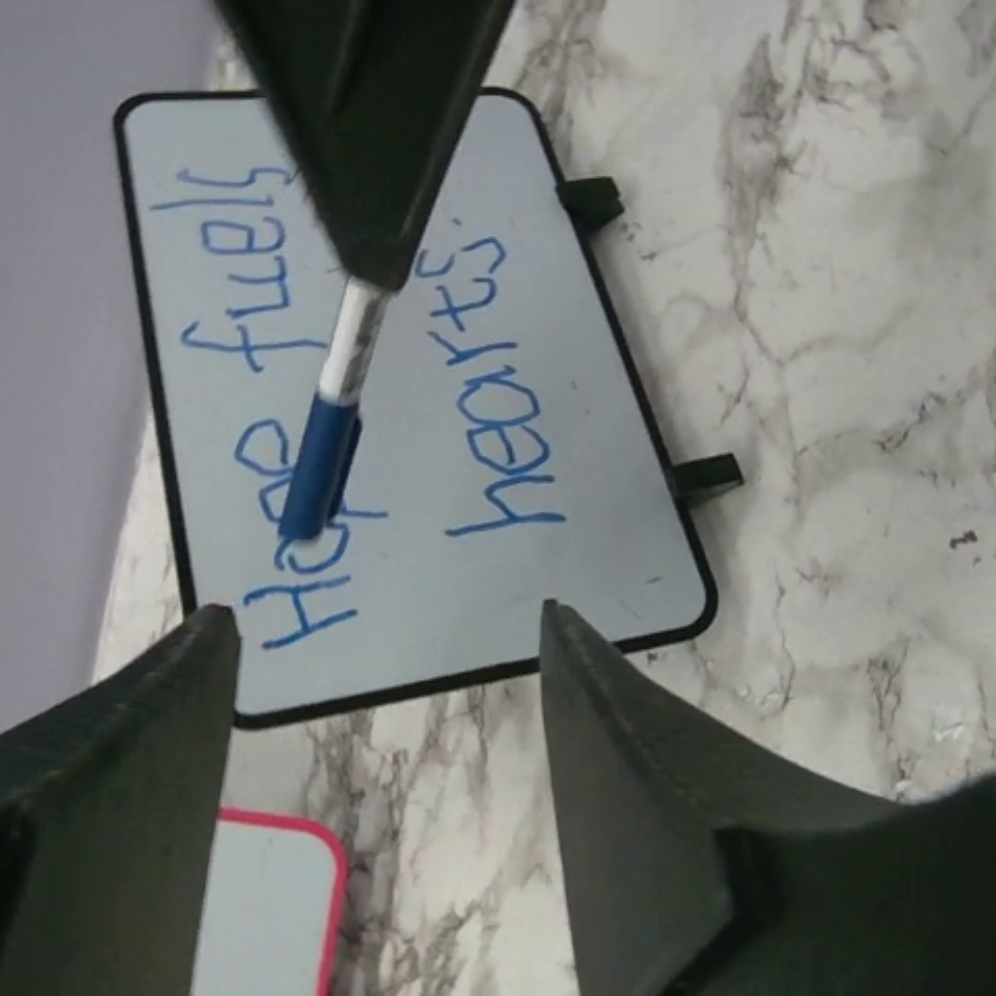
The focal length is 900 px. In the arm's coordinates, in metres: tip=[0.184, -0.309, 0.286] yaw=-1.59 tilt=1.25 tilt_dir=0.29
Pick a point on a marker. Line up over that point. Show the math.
Marker: pixel (335, 424)
Where the gripper would land: (887, 690)
Gap right in the picture ≈ -0.043 m
Gap up in the picture ≈ 0.053 m
Picture right, in the arm's axes = (cos(yaw), sin(yaw)) = (cos(-1.59), sin(-1.59)) = (-0.019, -1.000)
Picture up, in the arm's axes = (-sin(yaw), cos(yaw)) = (1.000, -0.019)
Move = gap right · picture right + gap up · picture up = -0.043 · (-0.019, -1.000) + 0.053 · (1.000, -0.019) = (0.054, 0.042) m
Target = tip + move = (0.184, -0.309) + (0.054, 0.042) = (0.238, -0.267) m
Distance to move = √(0.054² + 0.042²) = 0.068 m
Lined up before moving (within 0.02 m)? 0.068 ≥ 0.02, so no
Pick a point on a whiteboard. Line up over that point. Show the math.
Whiteboard: pixel (511, 509)
Where the gripper would land: (887, 690)
Gap right in the picture ≈ -0.109 m
Gap up in the picture ≈ 0.074 m
Picture right, in the arm's axes = (cos(yaw), sin(yaw)) = (cos(-1.59), sin(-1.59)) = (-0.019, -1.000)
Picture up, in the arm's axes = (-sin(yaw), cos(yaw)) = (1.000, -0.019)
Move = gap right · picture right + gap up · picture up = -0.109 · (-0.019, -1.000) + 0.074 · (1.000, -0.019) = (0.076, 0.108) m
Target = tip + move = (0.184, -0.309) + (0.076, 0.108) = (0.260, -0.201) m
Distance to move = √(0.076² + 0.108²) = 0.132 m
Lined up before moving (within 0.02 m)? 0.132 ≥ 0.02, so no
